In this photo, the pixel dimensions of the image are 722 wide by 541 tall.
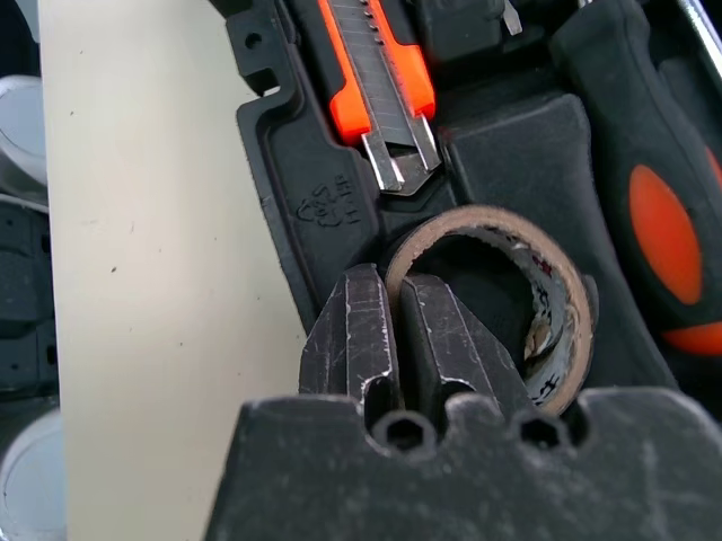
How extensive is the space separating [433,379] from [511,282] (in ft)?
0.168

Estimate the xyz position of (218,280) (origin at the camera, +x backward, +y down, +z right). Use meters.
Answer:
(-0.132, 0.004, -0.041)

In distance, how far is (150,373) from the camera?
13.0 centimetres

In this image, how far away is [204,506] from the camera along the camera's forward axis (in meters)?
0.120

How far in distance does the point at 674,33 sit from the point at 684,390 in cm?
8.7

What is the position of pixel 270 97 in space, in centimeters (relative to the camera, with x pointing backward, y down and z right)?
(-11.2, -4.3, -2.2)

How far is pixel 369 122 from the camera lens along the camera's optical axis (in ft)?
0.376

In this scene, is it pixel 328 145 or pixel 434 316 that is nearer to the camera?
pixel 434 316

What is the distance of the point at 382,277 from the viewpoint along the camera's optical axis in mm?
101

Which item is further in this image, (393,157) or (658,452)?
(393,157)

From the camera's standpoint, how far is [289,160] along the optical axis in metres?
0.111

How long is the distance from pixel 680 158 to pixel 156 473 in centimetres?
15.3

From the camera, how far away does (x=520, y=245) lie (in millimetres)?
99

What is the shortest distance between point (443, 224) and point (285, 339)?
0.188 feet

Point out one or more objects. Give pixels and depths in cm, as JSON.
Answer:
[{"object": "dark tape roll", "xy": [564, 293], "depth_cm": 9.5}]

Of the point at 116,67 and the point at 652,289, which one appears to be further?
the point at 116,67

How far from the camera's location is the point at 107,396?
130mm

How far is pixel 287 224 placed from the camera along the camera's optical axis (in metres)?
0.106
